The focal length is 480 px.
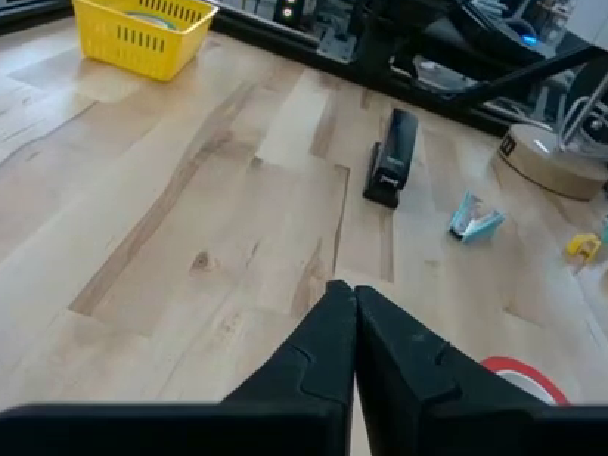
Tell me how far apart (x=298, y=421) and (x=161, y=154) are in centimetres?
34.7

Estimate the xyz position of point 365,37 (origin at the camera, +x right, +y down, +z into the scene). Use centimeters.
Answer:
(8.7, -26.9, 66.9)

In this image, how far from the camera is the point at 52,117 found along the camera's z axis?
1.156 ft

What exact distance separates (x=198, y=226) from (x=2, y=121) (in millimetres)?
161

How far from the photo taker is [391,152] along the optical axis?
0.450 m

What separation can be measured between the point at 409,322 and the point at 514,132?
2.063 feet

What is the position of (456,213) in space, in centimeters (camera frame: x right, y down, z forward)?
(13.7, -1.3, 42.5)

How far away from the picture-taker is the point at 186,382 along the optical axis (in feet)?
0.752

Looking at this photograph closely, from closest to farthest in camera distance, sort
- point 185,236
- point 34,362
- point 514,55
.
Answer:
point 34,362
point 185,236
point 514,55

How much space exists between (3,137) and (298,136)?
0.235m

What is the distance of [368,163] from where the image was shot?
18.38 inches

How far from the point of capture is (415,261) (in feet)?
1.149

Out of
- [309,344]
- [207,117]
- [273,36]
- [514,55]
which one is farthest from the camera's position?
[514,55]

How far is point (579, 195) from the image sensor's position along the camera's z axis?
0.603 metres

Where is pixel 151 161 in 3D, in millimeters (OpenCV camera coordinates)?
(-111, -48, 348)

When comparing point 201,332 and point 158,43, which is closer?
point 201,332

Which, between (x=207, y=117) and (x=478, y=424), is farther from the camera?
(x=207, y=117)

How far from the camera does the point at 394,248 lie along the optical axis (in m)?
0.356

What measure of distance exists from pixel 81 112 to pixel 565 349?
0.394m

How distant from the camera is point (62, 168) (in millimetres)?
314

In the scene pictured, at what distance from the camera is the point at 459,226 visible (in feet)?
1.365

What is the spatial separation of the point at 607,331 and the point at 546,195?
9.48 inches

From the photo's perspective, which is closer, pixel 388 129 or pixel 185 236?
pixel 185 236
